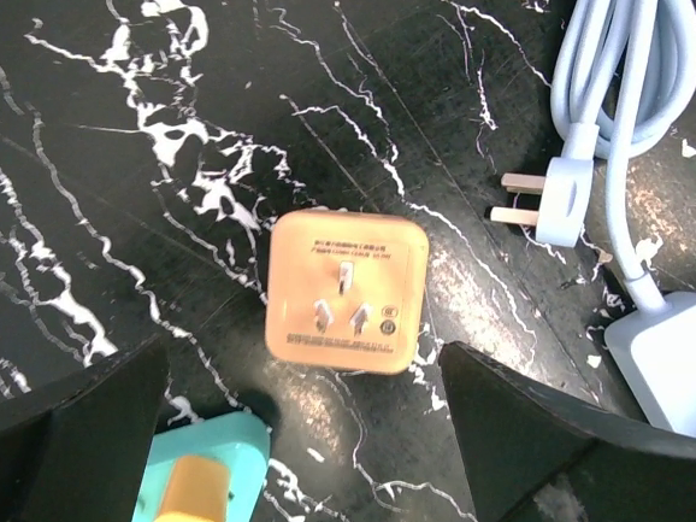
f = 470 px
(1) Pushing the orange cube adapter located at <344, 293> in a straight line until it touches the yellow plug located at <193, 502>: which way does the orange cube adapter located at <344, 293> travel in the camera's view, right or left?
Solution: Left.
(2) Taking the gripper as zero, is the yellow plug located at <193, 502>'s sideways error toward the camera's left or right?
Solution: Left.
